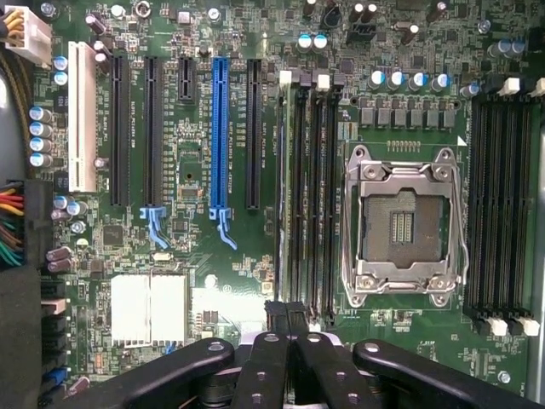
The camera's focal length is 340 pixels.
distance from the motherboard @ <187, 184> to the point at <465, 214> is roughly 18.0 centimeters
The point at <27, 360> lies at a distance from the point at <388, 134> of about 24.5 centimeters.
From where the picture was taken, the motherboard @ <187, 184> is about 21.1 centimeters away.
The depth of the point at <523, 56> is 21.6 centimeters.
